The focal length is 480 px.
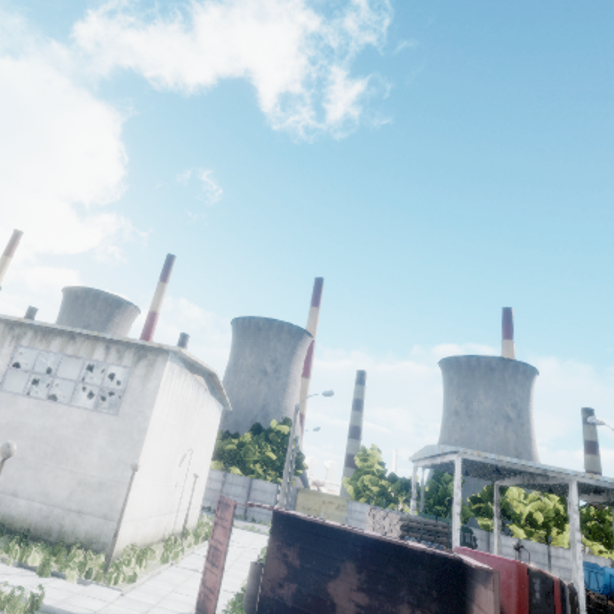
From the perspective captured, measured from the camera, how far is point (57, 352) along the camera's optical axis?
2051cm

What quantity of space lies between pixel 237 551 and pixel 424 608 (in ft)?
57.9

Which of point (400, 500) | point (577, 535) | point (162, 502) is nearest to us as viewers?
point (162, 502)

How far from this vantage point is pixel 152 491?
21.7m

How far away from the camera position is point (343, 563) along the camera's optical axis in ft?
45.6

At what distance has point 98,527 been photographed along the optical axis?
18.3 m

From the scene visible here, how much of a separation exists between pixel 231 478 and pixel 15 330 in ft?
112

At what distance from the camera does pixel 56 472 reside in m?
18.9

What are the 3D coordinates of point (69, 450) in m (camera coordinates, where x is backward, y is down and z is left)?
(-19.17, 5.75, 9.73)

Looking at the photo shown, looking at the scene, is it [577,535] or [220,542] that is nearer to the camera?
[220,542]

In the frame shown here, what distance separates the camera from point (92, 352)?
20498 millimetres

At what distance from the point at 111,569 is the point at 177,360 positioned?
851cm

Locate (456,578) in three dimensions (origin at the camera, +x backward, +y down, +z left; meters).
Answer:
(-12.63, 6.33, -3.37)

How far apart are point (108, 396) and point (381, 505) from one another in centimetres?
4239

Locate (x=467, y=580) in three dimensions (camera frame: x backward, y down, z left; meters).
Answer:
(-12.26, 6.15, -3.53)

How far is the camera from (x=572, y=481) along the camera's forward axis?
34.2 meters

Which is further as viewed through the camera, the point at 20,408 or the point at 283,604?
the point at 20,408

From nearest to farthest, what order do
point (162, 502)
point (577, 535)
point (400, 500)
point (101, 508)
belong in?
point (101, 508)
point (162, 502)
point (577, 535)
point (400, 500)

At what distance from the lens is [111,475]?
18.9 meters

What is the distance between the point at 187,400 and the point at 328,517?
3799 centimetres

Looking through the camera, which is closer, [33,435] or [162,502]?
[33,435]

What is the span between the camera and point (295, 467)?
58.9 meters

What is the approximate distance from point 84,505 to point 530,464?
27.3m
